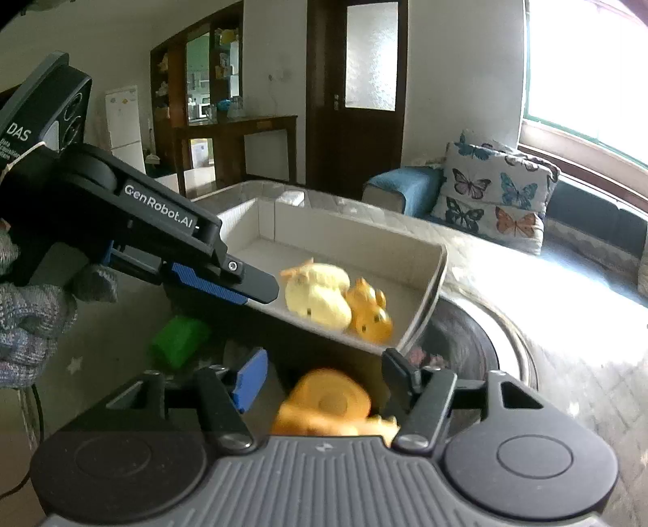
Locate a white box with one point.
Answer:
[433,280]

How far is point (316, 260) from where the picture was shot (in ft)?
1.28

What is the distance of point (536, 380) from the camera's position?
0.23m

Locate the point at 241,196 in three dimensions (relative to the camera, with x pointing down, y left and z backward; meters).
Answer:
(-0.190, 0.187, -0.641)

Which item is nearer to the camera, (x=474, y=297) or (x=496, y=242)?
(x=474, y=297)

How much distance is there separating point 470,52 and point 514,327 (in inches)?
75.28

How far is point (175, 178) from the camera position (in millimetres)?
3386

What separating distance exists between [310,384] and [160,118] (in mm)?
4868

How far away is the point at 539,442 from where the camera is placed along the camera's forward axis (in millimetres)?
47

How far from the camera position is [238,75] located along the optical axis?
238.7 centimetres

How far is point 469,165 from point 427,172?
23.5 centimetres

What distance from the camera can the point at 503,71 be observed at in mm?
1252

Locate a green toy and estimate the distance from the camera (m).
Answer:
(178,341), 0.233 m

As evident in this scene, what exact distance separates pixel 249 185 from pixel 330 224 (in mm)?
430

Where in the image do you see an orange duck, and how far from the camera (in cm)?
(371, 312), 25.0 cm

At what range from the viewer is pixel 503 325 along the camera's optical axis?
296mm

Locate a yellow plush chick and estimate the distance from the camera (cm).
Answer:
(316, 292), 26.0 cm

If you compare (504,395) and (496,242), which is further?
(496,242)

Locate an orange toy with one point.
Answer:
(328, 405)

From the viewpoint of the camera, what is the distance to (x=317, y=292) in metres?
0.26

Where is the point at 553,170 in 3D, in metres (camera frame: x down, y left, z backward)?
(-0.584, -1.206, -1.169)

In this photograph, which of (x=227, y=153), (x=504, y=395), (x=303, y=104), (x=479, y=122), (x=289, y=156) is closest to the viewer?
(x=504, y=395)
